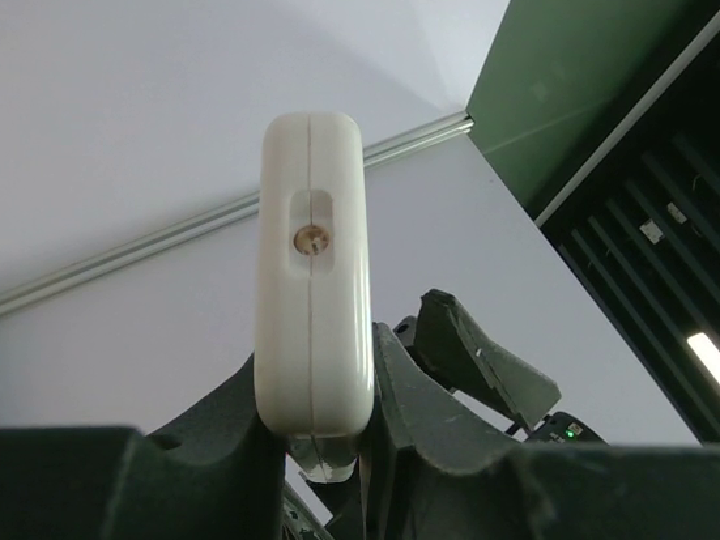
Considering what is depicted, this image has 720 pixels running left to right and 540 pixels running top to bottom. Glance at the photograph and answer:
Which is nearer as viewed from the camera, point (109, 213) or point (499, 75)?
point (109, 213)

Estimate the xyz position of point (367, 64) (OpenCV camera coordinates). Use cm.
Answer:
(1.0, -29.9, 81.8)

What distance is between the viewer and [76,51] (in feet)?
1.841

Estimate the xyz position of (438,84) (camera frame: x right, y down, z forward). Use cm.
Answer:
(13.1, -31.4, 95.6)

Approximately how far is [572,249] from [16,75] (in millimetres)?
3950

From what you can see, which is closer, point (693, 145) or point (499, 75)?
point (499, 75)

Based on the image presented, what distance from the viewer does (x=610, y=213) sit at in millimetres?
3825

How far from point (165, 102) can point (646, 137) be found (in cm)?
345.0

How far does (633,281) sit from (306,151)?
4.126 meters

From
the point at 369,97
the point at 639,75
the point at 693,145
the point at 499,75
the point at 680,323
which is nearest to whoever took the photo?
the point at 369,97

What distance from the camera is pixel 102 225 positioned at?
83.8cm

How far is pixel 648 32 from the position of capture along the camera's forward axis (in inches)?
104.89

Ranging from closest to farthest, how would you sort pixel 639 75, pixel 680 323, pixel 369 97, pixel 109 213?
pixel 109 213
pixel 369 97
pixel 639 75
pixel 680 323

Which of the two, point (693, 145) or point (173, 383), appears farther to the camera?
point (693, 145)

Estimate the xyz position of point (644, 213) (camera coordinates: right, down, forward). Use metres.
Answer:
(1.799, -0.358, 3.647)

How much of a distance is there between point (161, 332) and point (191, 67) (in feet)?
1.396

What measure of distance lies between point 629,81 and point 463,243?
2.549 m

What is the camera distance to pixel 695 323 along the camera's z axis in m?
3.605

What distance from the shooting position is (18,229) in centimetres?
74.9

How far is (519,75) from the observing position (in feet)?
8.049

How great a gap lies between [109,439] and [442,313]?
0.586ft

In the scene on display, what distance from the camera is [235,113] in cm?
77.1

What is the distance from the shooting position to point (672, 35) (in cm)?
281.3
